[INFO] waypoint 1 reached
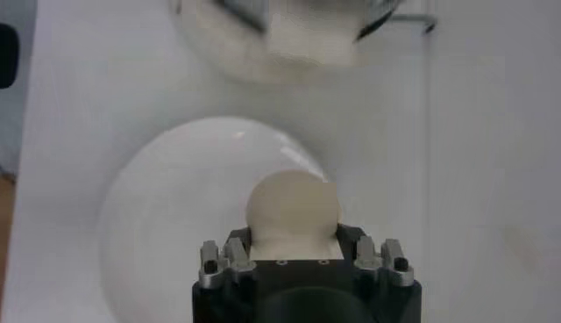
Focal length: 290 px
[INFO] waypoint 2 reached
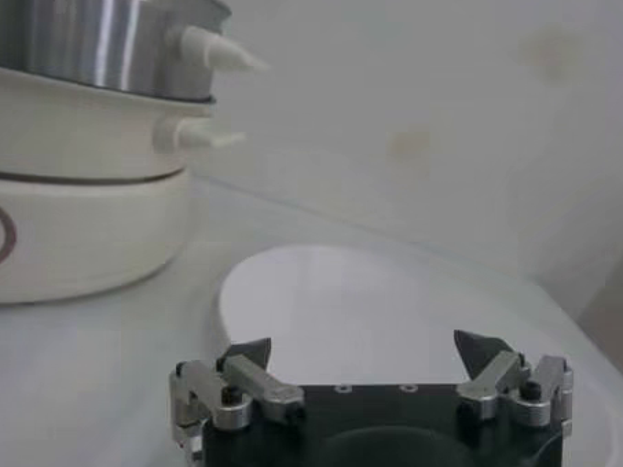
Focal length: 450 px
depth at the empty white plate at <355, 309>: 42.0 cm
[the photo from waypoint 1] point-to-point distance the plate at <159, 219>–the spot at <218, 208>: 7.5 cm
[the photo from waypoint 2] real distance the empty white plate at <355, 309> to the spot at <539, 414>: 28.0 cm
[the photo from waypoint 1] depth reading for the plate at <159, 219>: 36.2 cm
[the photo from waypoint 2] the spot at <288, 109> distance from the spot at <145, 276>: 36.3 cm
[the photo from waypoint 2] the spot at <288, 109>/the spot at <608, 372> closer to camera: the spot at <608, 372>
